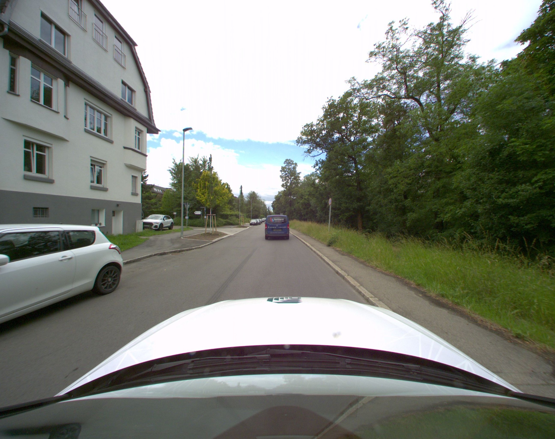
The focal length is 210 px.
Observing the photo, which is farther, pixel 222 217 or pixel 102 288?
pixel 222 217

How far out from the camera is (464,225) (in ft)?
39.1

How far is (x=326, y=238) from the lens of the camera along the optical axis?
13.2 m

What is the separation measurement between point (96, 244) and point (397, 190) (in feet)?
53.2

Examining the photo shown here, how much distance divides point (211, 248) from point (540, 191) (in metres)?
14.4

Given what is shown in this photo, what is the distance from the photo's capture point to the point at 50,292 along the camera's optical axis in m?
3.28

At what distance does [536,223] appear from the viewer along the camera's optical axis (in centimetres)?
817

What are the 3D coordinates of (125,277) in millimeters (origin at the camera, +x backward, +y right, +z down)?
(-4803, -3613, 1346)

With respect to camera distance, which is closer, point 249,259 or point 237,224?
point 249,259

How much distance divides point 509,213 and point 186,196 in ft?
120

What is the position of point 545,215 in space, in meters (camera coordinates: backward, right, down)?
(-7.06, 8.99, -0.08)

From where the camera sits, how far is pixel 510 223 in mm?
8105

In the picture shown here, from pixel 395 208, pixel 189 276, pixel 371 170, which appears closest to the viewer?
pixel 189 276

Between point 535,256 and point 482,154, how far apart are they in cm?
473

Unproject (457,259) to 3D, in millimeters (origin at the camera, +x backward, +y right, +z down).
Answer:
(-4597, 3904, 904)

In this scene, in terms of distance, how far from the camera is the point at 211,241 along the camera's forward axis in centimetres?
1552

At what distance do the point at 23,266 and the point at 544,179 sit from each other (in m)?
14.0

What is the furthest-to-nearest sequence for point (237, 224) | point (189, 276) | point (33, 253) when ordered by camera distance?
1. point (237, 224)
2. point (189, 276)
3. point (33, 253)

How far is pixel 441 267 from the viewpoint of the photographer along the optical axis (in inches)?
205

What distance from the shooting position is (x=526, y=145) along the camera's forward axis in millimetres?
7398

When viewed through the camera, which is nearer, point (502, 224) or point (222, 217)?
point (502, 224)

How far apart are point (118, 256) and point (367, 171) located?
95.0 feet

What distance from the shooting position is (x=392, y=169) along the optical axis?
17.4m
